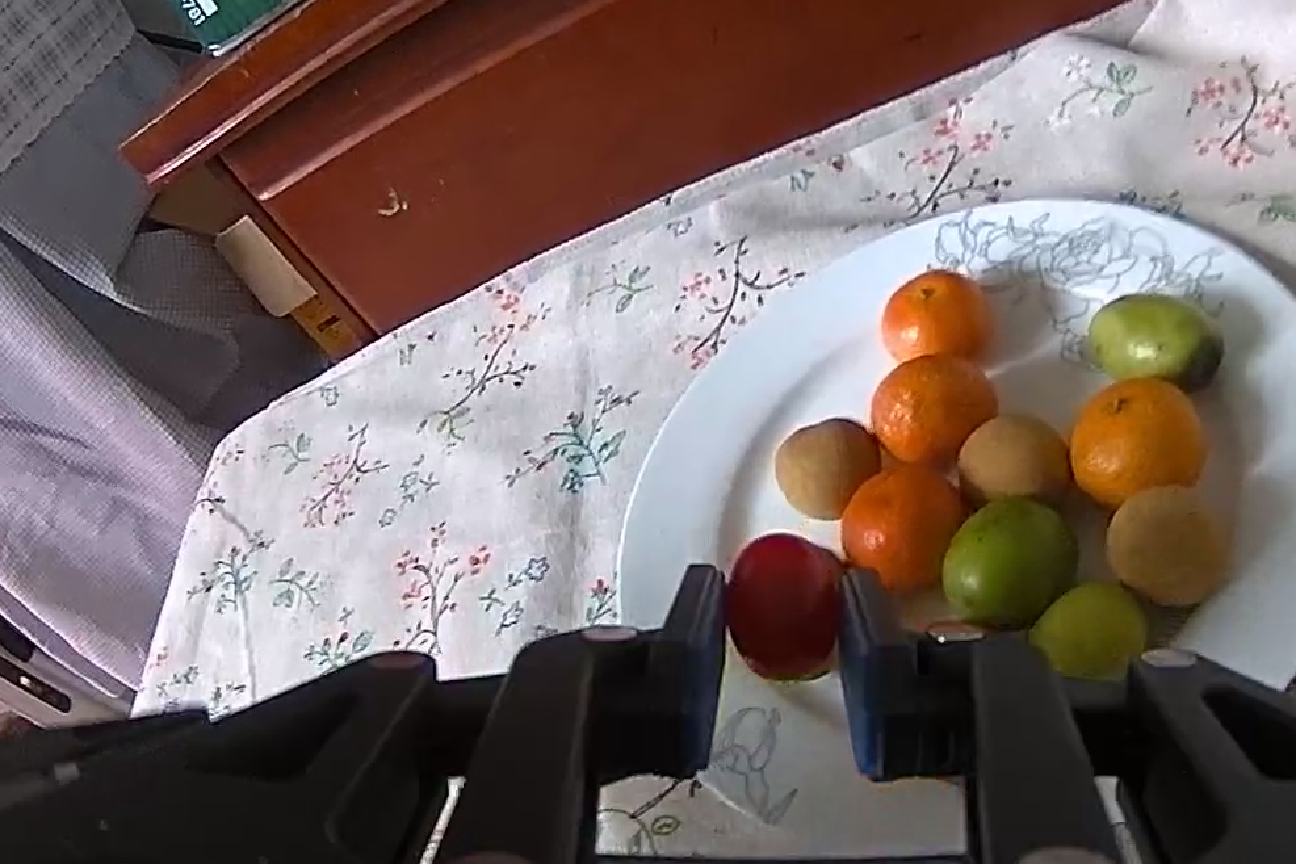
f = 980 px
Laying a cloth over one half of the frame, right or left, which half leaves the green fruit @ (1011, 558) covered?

right

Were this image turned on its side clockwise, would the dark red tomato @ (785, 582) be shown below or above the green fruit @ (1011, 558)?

above

